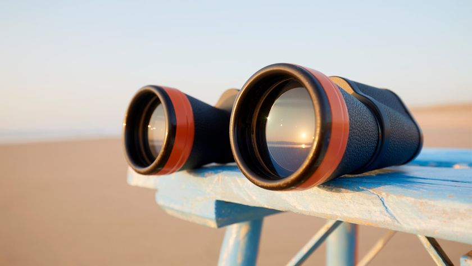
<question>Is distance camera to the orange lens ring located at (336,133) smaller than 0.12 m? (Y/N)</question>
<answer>N</answer>
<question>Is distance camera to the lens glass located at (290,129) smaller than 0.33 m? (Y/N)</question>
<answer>Y</answer>
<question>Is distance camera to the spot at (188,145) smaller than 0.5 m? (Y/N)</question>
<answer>Y</answer>
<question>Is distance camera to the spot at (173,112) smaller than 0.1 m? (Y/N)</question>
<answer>N</answer>
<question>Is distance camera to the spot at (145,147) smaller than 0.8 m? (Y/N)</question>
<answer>Y</answer>
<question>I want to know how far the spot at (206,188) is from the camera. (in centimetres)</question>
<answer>32.3</answer>
